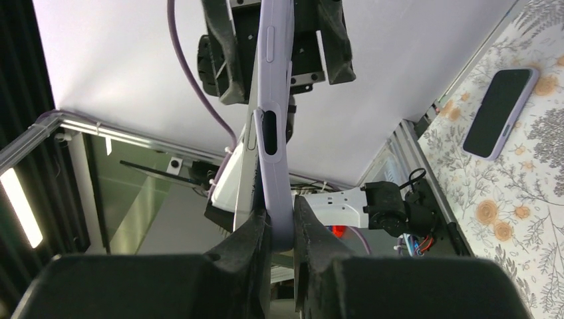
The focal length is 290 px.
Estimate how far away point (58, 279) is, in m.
0.032
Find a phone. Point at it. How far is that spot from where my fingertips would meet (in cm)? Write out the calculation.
Where the fingertips would meet: at (283, 198), depth: about 14.9 cm
Phone: at (513, 81), depth: about 45.2 cm
Forward = object depth - fingertip depth = 45.2 - 14.9 = 30.3 cm
Right of the fingertips: about 36.5 cm
Down from the fingertips: about -14.8 cm
Straight-line distance = sqrt(forward^2 + right^2 + down^2) = sqrt(30.3^2 + 36.5^2 + (-14.8)^2) = 49.7 cm
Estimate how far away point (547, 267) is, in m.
0.353
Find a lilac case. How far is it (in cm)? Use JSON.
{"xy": [513, 115], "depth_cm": 43.9}
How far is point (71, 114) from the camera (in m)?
0.802
